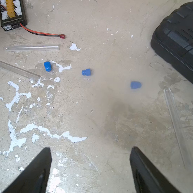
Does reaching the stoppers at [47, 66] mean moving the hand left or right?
left

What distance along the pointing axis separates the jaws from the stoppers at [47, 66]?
8.6 inches

